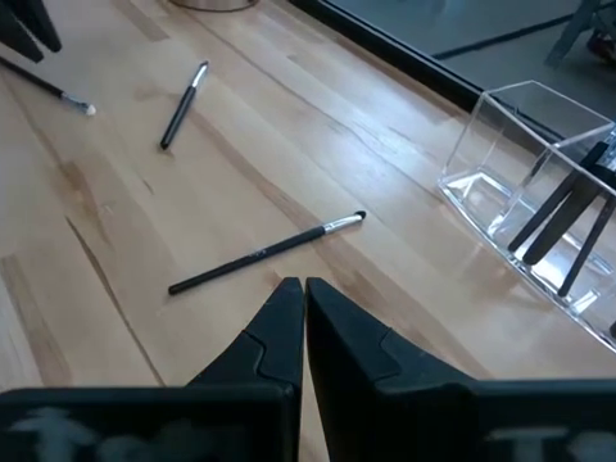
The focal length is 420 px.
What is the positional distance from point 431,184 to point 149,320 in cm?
22.9

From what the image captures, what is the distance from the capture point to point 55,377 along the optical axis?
0.185m

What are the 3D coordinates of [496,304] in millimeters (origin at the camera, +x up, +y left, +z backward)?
(-44, -113, -262)

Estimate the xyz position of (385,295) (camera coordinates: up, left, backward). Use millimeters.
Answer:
(-38, -45, -251)

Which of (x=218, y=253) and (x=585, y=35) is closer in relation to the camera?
(x=218, y=253)

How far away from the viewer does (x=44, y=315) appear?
204 mm

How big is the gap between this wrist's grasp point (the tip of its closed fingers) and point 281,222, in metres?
0.169

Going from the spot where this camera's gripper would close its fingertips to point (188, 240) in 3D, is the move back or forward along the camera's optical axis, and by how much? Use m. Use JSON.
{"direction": "forward", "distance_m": 0.142}

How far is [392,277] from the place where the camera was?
261 mm

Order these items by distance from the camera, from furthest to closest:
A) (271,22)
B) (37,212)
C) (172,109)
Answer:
1. (271,22)
2. (172,109)
3. (37,212)

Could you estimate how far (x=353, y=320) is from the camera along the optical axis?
81 millimetres

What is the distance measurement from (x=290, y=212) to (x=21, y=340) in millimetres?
171

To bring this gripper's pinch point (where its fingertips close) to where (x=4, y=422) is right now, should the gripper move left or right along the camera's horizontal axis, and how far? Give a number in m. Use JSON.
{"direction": "left", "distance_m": 0.025}

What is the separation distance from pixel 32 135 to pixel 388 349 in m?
0.324

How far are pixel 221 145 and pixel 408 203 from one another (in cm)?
14.7

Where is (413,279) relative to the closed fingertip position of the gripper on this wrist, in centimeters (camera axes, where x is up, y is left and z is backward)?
(-1.2, -6.4, -15.4)

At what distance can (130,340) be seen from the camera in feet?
0.670

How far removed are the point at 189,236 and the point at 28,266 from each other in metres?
0.091

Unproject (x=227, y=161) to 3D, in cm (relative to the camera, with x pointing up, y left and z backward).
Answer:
(5.2, 6.1, -30.8)

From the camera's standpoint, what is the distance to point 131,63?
1.237 feet

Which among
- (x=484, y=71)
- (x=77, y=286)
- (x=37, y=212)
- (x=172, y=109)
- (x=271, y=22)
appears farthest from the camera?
(x=484, y=71)

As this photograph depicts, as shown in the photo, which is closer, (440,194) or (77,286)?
(77,286)

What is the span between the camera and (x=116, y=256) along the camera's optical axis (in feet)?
0.772

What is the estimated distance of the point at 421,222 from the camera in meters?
0.299

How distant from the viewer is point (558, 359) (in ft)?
0.798

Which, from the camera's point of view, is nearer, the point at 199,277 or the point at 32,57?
the point at 199,277

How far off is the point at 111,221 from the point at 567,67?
306.0 cm
